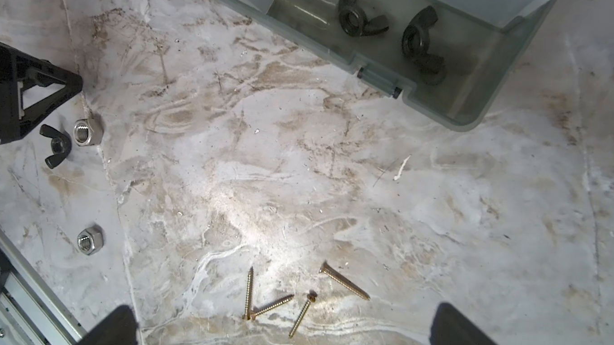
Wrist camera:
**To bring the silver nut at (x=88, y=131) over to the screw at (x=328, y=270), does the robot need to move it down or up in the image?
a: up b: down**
b

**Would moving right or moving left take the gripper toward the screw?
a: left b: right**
b

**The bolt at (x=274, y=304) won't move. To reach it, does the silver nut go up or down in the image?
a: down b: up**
a

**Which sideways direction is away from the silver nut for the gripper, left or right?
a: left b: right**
b

